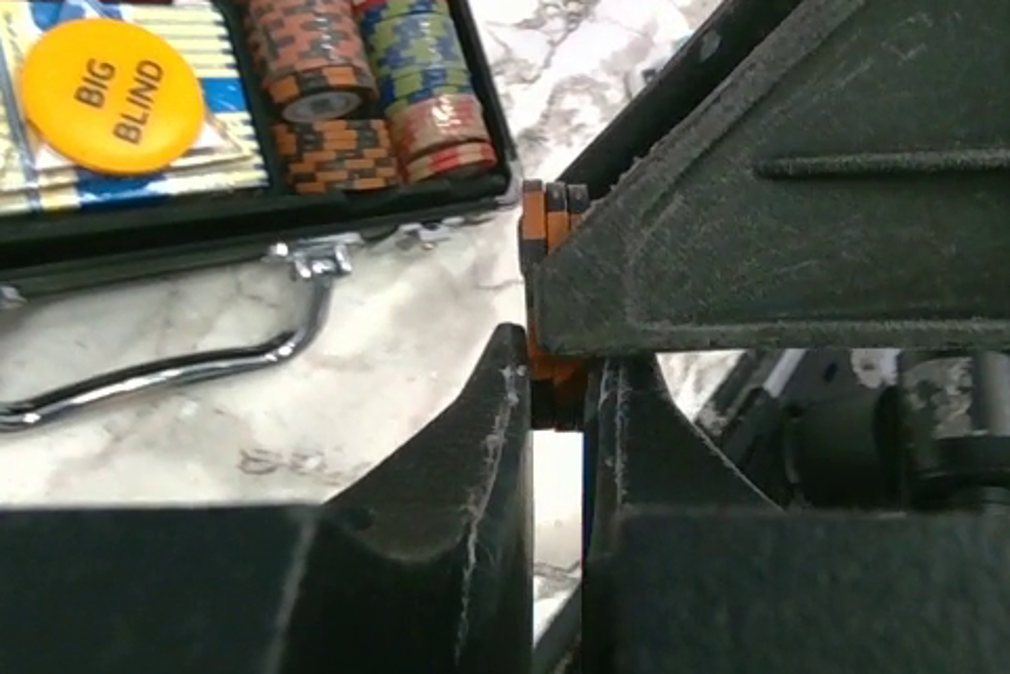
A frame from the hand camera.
**Question:** What's the minimum gripper opening that fits around the orange round BIG BLIND button at (110,85), in mm? Format: JSON
**Answer:** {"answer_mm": 48}

**Question:** Depth reading at the orange round BIG BLIND button at (110,85), in mm? Format: JSON
**Answer:** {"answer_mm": 263}

